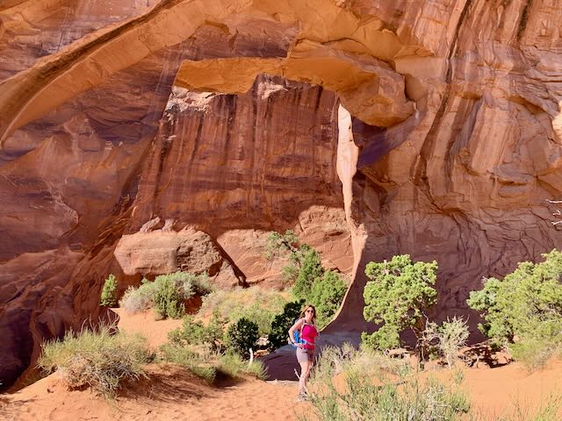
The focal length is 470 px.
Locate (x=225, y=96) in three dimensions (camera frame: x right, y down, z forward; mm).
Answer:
(-2390, -4913, 19953)

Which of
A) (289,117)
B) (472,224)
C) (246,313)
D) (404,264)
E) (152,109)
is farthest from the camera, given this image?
(289,117)

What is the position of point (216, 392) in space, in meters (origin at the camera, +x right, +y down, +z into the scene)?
(-0.98, 2.77, 7.08)

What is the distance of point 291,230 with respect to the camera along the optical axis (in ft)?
69.2

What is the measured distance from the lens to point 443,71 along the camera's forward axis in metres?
10.8

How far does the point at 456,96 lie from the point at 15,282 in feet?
31.8

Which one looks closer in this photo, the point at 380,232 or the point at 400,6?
the point at 400,6

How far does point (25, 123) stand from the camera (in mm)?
5332

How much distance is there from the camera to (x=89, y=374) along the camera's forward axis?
561 centimetres

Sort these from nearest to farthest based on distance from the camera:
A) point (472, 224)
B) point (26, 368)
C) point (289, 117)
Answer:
point (26, 368) < point (472, 224) < point (289, 117)

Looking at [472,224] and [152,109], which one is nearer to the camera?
[152,109]

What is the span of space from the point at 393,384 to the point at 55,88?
4.92 metres

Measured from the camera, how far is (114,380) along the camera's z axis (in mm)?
5727

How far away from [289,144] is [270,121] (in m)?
1.35

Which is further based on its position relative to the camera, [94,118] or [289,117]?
[289,117]

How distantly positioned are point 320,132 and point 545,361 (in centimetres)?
1690

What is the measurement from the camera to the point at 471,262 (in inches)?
416

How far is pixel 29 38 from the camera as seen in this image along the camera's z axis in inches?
209

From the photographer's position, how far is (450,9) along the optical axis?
34.1 ft

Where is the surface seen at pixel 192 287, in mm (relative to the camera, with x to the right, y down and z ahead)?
(-3386, 2948, 17859)

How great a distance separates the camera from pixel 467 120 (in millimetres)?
10875

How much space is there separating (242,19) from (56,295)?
511 cm

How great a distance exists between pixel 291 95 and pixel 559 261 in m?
15.3
